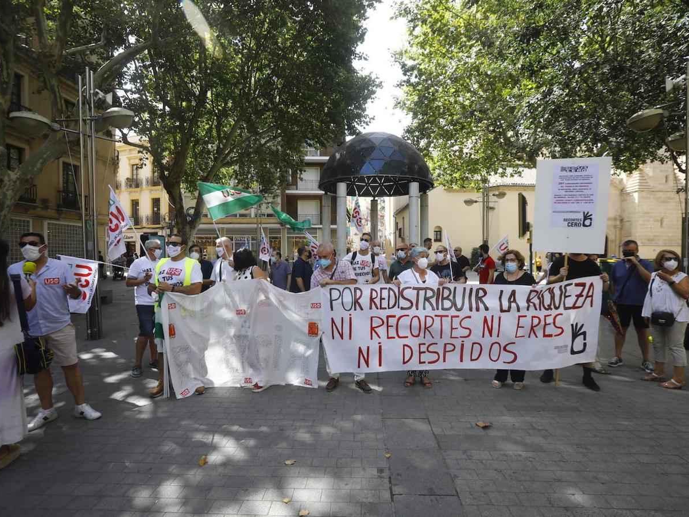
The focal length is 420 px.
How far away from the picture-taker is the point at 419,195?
12.7 meters

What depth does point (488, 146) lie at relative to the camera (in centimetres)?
1722

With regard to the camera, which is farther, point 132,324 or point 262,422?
point 132,324

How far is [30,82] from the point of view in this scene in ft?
61.8

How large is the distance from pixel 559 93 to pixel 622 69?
1368 mm

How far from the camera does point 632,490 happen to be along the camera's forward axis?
118 inches

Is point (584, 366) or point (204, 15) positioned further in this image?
point (204, 15)

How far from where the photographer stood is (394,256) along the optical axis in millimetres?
9971

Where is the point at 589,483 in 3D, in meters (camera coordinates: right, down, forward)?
(1.83, 1.68, 3.11)

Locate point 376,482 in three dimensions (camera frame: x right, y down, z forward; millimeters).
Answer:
(245, 1683, 3152)

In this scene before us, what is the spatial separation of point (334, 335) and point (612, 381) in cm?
383

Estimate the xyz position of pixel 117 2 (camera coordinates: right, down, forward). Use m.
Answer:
(-5.63, -6.38, 10.59)

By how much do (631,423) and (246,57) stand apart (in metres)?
15.3

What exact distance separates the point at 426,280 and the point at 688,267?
637 cm

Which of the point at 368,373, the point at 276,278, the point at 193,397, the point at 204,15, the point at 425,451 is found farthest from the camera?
the point at 204,15

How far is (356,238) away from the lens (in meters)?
71.7

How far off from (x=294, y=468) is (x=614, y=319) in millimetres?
5159

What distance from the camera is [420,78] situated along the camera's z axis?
59.3ft

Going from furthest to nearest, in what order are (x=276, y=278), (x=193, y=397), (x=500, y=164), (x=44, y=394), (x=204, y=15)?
1. (x=500, y=164)
2. (x=204, y=15)
3. (x=276, y=278)
4. (x=193, y=397)
5. (x=44, y=394)

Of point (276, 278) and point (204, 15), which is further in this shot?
point (204, 15)

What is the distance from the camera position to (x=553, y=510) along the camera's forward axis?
9.17 feet

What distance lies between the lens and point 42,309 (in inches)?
166

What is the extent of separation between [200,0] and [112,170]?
19279mm
